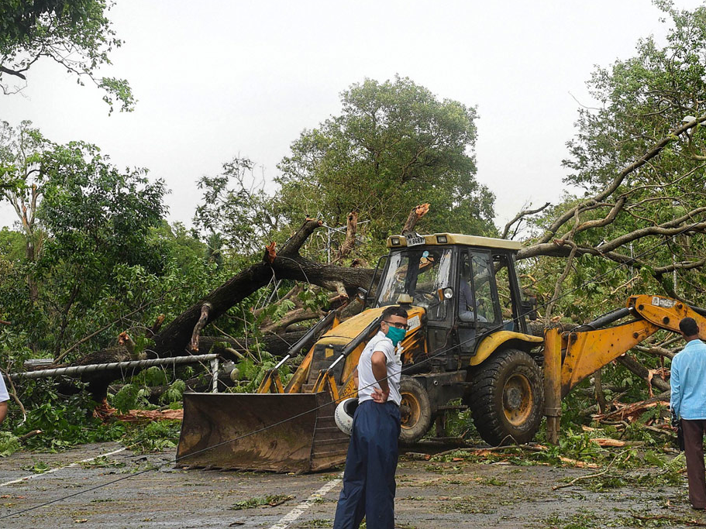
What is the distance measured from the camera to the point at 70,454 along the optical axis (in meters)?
13.2

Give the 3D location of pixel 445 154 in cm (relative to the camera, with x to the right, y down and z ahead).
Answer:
(422, -500, 4162)

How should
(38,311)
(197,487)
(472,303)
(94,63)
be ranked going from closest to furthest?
(197,487), (472,303), (38,311), (94,63)

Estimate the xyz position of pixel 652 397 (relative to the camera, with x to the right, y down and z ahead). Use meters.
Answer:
(4.36, 1.94, 13.43)

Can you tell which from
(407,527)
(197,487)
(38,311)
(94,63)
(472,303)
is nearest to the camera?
(407,527)

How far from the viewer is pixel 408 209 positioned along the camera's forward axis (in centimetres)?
3725

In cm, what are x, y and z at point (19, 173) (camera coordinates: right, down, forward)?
(-832, -228, 2266)

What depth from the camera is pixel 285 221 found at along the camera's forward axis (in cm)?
3644

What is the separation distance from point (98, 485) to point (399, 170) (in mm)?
30884

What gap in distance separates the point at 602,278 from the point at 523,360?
104 inches

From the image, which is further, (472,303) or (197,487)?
(472,303)

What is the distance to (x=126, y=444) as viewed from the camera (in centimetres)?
1407

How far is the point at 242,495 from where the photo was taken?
8.97m

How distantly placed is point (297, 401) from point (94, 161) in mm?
17531

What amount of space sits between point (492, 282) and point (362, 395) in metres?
6.27

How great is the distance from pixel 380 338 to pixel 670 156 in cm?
999

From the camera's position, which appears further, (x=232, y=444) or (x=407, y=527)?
(x=232, y=444)

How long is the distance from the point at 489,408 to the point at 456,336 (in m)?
1.00

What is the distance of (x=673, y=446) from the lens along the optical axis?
39.7 ft

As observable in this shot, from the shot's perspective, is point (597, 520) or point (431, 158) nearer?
point (597, 520)

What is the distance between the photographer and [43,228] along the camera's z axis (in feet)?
146

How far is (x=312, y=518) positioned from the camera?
755cm

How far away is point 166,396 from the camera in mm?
16082
